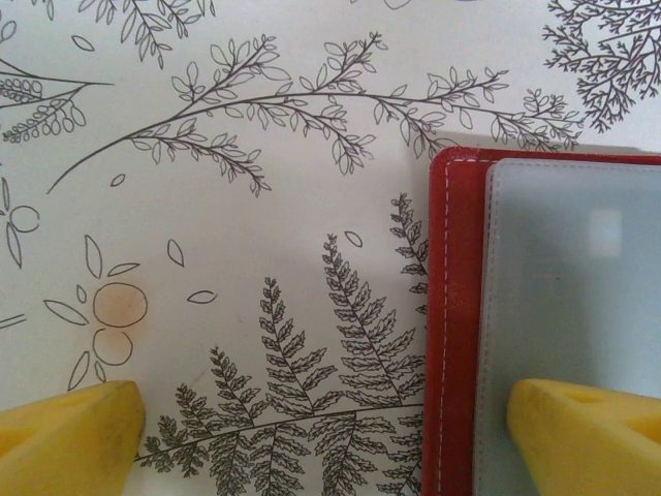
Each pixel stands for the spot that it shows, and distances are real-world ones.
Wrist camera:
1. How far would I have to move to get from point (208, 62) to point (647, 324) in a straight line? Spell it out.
twelve centimetres
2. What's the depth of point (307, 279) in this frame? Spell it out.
ten centimetres
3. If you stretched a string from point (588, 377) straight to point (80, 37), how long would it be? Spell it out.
fourteen centimetres
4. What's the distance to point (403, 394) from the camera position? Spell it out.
ten centimetres
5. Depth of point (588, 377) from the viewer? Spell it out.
nine centimetres
